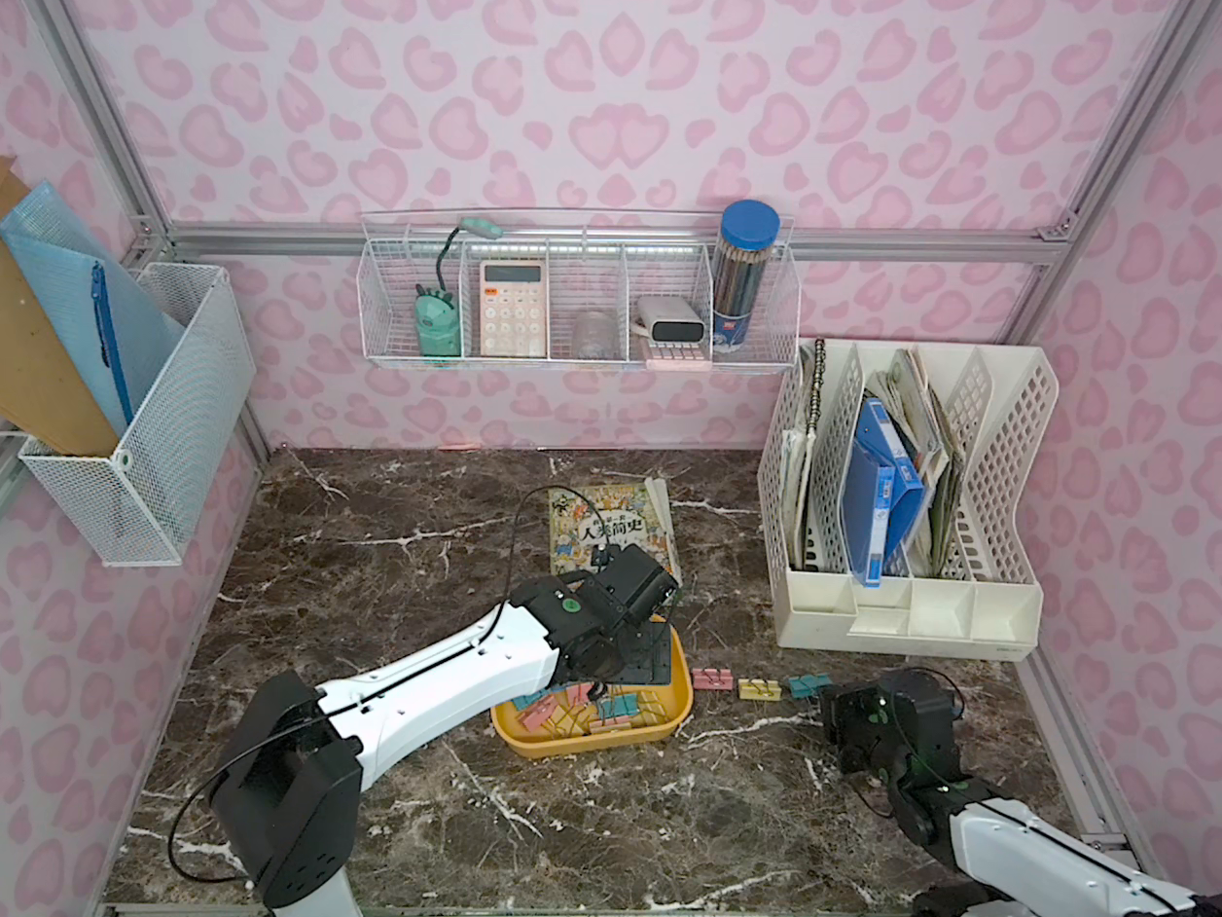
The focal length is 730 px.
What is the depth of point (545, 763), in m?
0.89
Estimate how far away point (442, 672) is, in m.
0.52
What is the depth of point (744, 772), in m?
0.88
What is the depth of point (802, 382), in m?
0.94
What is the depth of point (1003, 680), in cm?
95.8
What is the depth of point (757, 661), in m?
0.98
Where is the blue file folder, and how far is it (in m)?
(881, 496), 0.883 m
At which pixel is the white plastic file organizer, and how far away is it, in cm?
(894, 477), 87.2 cm
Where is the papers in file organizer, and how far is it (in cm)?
(903, 392), 96.8 cm
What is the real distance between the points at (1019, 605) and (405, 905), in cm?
85.7
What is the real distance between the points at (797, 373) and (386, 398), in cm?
64.2
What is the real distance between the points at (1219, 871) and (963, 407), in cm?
59.3
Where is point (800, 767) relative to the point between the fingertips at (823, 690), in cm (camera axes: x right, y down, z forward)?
-3.6, 8.8, -2.1
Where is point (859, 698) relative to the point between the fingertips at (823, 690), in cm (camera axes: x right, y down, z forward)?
0.3, -1.7, -10.5
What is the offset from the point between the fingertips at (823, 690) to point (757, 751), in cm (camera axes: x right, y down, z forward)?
-8.4, 7.3, -0.7
